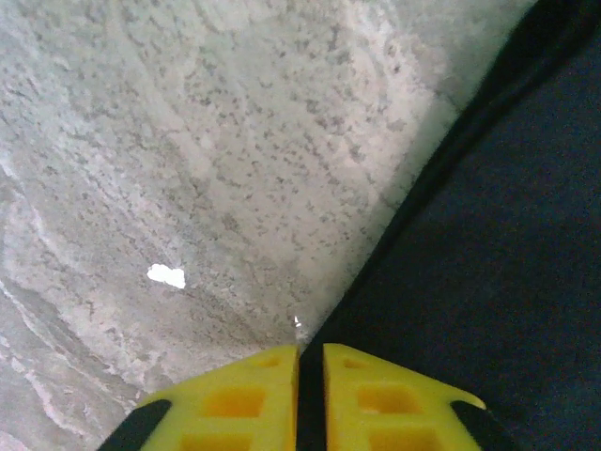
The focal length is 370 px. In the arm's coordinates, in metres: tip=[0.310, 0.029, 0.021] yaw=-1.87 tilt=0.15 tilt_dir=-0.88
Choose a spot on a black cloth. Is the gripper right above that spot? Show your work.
Black cloth: at (476, 290)
Going straight down, the gripper lands at: (308, 354)
Error right in the picture: about 0.042 m
Error up in the picture: about 0.018 m
Picture right, in the arm's axes = (cos(yaw), sin(yaw)) = (cos(-1.87), sin(-1.87)) = (-0.295, -0.956)
Picture up, in the arm's axes = (-sin(yaw), cos(yaw)) = (0.956, -0.295)
Move = error right * picture right + error up * picture up = 0.042 * (-0.295, -0.956) + 0.018 * (0.956, -0.295) = (0.005, -0.045) m
New position = tip + move = (0.310, 0.029) + (0.005, -0.045) = (0.315, -0.016) m
Length of the move = sqrt(0.005^2 + (-0.045)^2) = 0.045 m
Lined up (within 0.02 m)? 0.045 >= 0.02, so no
